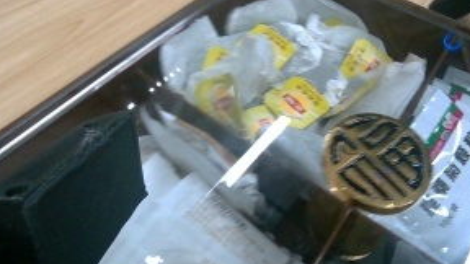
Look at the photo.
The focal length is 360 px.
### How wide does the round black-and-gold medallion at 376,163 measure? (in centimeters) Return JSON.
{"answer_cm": 3.2}

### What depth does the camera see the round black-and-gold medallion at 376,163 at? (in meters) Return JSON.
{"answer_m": 0.105}

